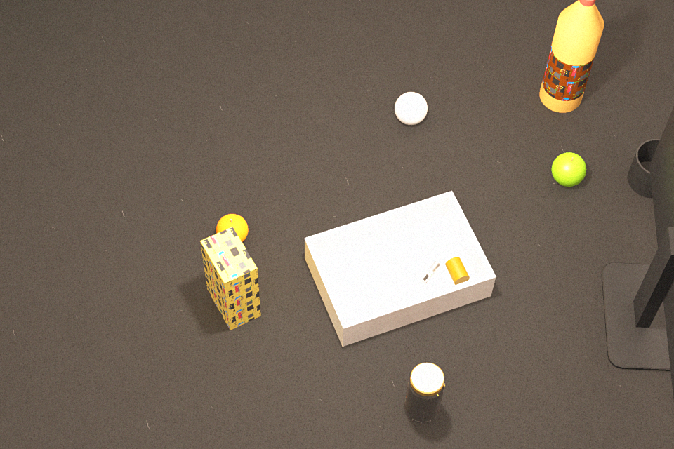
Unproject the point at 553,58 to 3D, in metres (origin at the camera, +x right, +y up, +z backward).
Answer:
(0.428, 0.328, -2.484)

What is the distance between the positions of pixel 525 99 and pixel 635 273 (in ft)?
1.482

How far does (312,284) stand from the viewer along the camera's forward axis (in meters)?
2.375

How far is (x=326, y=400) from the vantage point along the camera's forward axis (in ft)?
7.390

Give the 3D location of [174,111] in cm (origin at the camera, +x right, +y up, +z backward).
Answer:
(-33.3, 23.1, -257.8)

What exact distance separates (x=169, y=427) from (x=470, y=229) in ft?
2.172

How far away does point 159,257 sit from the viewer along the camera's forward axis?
2.399m

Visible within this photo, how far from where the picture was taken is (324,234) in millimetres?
2345

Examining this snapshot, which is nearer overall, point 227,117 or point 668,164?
point 668,164

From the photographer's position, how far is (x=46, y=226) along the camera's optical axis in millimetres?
2431

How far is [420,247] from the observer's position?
2.418 m

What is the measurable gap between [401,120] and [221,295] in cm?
56.1

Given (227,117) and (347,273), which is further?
(227,117)

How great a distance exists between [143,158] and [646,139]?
1.019m

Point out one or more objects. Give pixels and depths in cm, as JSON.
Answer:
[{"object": "ball", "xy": [411, 108], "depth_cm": 251.8}, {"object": "battery", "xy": [430, 272], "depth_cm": 237.3}]

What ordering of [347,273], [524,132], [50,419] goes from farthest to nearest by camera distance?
[524,132] > [347,273] > [50,419]

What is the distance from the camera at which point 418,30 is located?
270.1cm

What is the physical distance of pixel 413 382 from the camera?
6.985 feet
